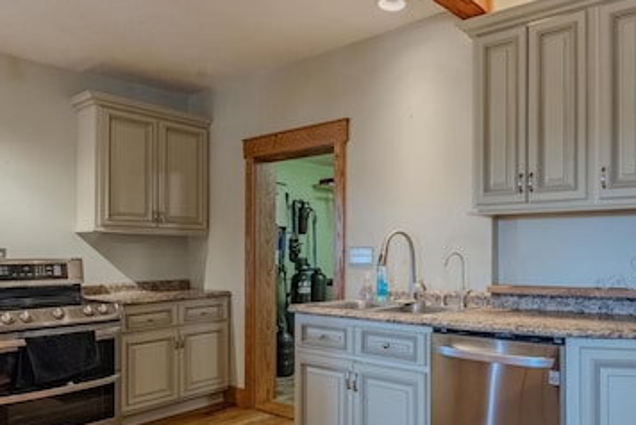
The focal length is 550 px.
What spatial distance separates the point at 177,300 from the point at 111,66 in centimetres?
183

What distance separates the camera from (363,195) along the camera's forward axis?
368 cm

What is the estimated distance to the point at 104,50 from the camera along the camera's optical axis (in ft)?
13.6

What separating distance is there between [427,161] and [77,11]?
7.29 feet

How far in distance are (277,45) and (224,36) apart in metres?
0.36

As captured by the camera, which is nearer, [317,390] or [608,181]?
[608,181]

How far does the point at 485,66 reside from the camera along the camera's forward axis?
2.79 metres

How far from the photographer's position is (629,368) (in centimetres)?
194

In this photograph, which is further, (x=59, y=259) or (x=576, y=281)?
(x=59, y=259)

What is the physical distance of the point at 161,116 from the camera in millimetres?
4574

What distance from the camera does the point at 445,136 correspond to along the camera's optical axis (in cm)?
322

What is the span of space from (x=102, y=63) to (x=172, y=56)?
22.0 inches

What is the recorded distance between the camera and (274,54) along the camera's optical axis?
411 centimetres

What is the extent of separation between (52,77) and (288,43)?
1836mm

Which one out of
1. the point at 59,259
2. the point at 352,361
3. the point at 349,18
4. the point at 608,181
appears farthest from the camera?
the point at 59,259

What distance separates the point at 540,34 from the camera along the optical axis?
257 cm

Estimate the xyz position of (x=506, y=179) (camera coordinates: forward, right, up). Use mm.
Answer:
(2667, 953, 167)

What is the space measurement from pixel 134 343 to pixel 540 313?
2790 millimetres

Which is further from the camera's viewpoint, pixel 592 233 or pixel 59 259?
pixel 59 259

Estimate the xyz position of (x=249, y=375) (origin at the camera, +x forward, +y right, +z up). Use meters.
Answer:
(4.35, -0.52, -1.28)

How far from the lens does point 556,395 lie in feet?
6.70

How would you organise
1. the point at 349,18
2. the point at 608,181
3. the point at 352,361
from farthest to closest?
1. the point at 349,18
2. the point at 352,361
3. the point at 608,181

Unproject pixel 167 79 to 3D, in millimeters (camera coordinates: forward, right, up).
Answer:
(4759, -1189, 1071)
